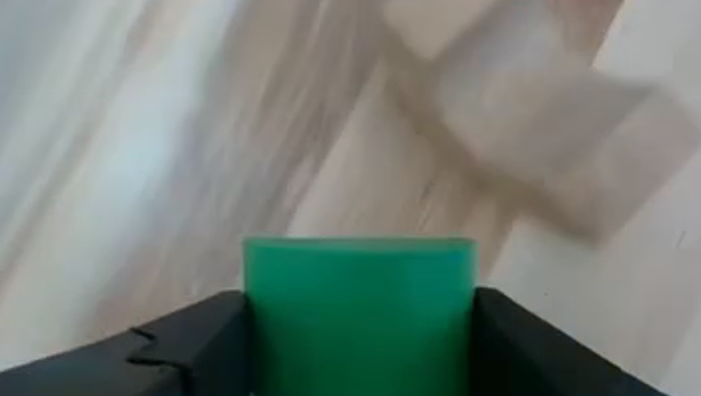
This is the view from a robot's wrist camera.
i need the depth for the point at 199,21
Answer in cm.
15.2 centimeters
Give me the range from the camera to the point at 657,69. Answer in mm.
160 millimeters
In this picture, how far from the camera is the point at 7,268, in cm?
14.0 centimeters
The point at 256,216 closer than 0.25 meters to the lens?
Yes
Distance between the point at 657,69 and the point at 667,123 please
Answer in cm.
1.3 centimeters
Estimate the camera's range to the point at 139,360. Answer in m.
0.069 meters
